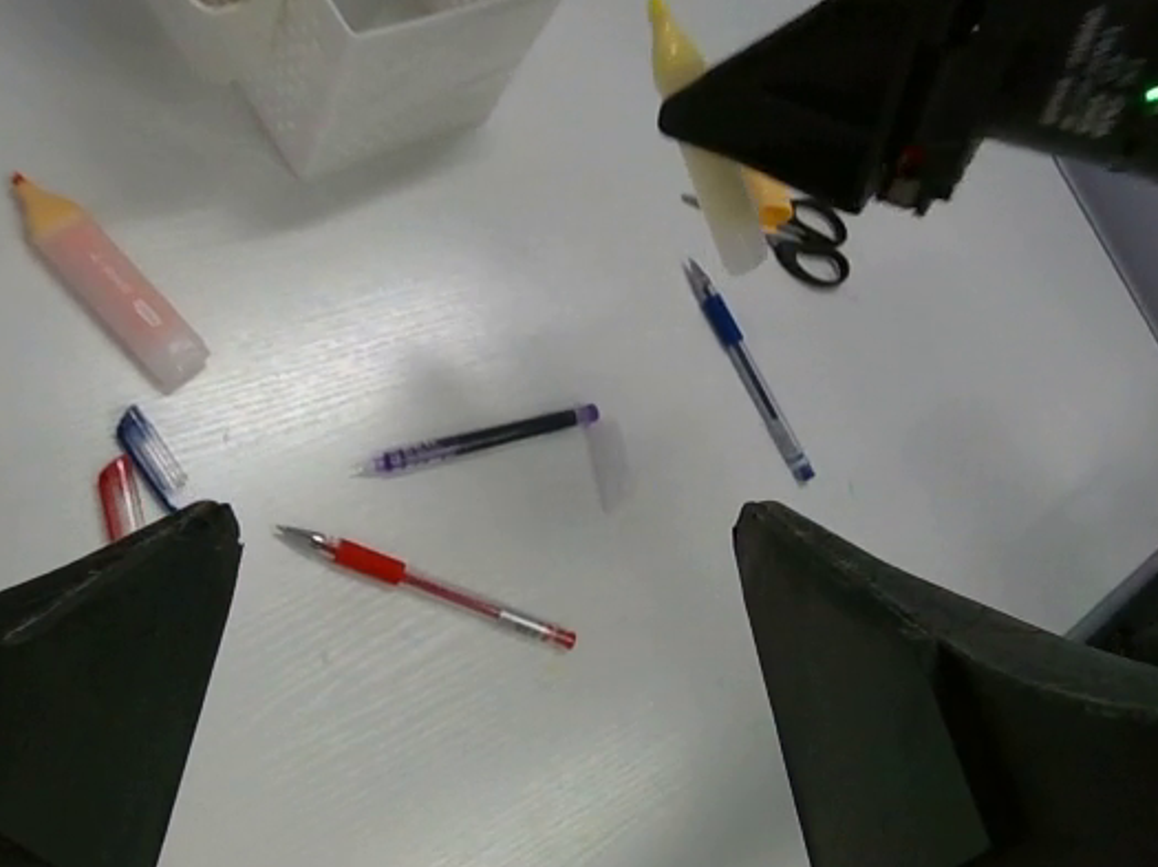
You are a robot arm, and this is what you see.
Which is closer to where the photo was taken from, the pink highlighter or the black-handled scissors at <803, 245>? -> pink highlighter
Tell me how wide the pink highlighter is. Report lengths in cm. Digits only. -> 2.4
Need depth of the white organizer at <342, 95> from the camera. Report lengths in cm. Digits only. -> 34.0
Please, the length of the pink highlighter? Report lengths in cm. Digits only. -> 10.4
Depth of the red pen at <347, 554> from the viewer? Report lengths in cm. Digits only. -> 34.7
